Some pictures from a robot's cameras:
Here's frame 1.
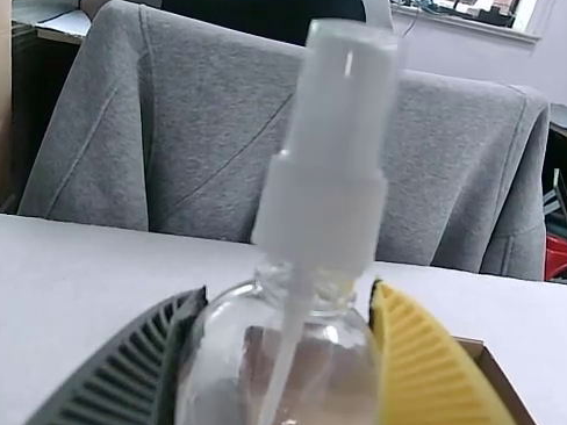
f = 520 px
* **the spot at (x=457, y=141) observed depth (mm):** 495
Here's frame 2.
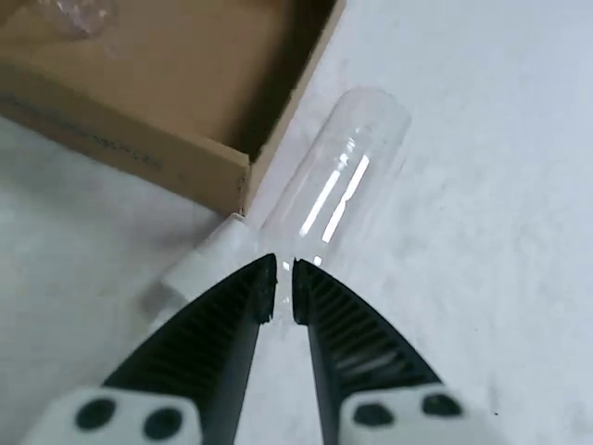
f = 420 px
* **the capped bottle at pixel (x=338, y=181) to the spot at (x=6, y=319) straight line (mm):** 152
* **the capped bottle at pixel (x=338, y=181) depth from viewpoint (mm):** 208
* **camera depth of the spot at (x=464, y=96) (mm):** 245
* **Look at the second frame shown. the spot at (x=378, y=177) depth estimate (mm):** 214
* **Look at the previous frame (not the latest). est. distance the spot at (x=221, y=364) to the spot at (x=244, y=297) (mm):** 13
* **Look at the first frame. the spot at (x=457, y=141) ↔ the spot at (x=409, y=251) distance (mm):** 120
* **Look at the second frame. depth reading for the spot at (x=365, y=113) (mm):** 225
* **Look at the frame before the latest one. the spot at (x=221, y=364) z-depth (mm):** 101
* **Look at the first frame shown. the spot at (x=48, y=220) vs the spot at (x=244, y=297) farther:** spot at (x=48, y=220)
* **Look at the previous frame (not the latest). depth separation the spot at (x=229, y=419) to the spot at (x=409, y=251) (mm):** 439
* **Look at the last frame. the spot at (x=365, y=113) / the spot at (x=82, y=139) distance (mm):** 137
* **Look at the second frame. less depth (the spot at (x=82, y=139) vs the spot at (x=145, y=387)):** spot at (x=145, y=387)
